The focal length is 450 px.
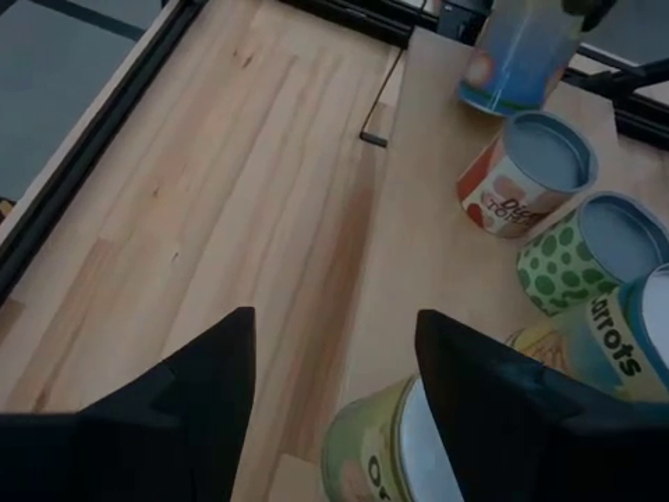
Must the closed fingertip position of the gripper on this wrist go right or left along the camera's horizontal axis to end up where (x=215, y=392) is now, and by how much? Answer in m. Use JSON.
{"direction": "left", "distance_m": 0.021}

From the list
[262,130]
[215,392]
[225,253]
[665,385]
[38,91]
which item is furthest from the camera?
[38,91]

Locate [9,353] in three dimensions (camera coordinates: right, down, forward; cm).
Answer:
(-25.0, 7.9, 32.6)

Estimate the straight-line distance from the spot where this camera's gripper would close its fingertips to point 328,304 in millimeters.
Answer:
313

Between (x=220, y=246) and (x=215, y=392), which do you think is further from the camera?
(x=220, y=246)

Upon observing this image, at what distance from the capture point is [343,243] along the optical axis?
45.7cm

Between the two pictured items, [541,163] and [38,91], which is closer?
[541,163]

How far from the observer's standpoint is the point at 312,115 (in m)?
0.528

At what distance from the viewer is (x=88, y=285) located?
36.8 cm

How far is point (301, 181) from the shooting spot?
479 millimetres

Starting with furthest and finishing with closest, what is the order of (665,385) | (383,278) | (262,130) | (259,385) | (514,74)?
(262,130)
(259,385)
(514,74)
(383,278)
(665,385)

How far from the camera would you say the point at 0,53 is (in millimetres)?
1424

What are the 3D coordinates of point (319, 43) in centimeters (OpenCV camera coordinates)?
(-2.0, -27.1, 59.1)

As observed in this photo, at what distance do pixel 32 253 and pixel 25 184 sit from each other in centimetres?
109.3

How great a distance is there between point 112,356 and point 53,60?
60.74 inches

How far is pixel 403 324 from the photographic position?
270 millimetres

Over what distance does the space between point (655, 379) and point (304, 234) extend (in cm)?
31.1

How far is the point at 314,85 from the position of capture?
0.553 meters

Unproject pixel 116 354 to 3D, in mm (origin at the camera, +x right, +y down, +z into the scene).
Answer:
(-175, 83, 348)

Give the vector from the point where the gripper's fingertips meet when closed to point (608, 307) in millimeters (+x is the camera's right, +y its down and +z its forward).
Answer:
(126, 6, 110)

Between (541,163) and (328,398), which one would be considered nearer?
(541,163)

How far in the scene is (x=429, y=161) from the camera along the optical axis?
34.1cm

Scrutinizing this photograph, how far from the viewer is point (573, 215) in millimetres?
277

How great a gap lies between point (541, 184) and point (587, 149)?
0.051 metres

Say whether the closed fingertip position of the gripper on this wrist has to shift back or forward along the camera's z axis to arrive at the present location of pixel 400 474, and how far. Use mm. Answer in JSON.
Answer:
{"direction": "forward", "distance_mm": 30}

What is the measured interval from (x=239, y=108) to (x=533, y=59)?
30.6 cm

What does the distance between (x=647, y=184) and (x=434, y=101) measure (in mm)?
437
